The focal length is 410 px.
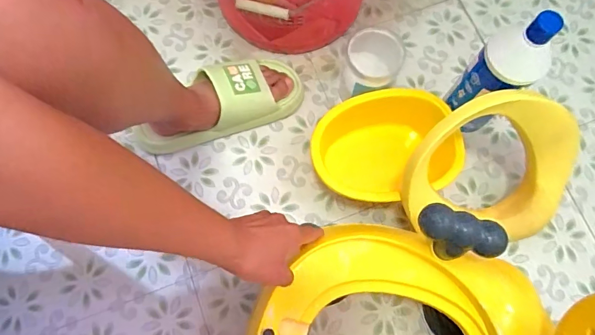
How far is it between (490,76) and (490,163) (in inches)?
8.21

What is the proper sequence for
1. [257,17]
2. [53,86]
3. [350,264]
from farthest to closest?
[257,17]
[350,264]
[53,86]

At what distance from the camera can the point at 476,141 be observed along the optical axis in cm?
68.6

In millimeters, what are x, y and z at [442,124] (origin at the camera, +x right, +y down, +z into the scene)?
(170, -50, 482)

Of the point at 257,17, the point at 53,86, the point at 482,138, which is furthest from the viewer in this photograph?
the point at 482,138

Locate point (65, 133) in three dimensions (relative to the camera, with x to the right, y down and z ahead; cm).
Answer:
(-12.0, -1.8, 21.4)

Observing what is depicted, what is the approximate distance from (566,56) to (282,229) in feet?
2.11

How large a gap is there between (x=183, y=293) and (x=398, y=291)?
31.9 cm

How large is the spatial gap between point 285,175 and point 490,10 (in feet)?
1.56

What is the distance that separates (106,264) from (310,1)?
1.611 feet

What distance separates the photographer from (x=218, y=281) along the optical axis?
0.62 metres

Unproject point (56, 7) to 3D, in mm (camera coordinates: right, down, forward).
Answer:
(-141, -94, 241)

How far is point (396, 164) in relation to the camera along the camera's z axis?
672 mm

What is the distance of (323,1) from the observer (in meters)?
0.58

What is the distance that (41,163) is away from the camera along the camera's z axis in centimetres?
20.4

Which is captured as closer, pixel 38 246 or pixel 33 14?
pixel 33 14

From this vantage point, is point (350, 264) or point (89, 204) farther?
point (350, 264)

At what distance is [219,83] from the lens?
0.62 m

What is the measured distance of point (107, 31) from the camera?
0.30 m

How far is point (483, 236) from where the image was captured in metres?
0.42

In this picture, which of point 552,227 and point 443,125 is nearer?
point 443,125

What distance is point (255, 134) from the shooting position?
2.249ft

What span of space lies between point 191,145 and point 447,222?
1.382ft
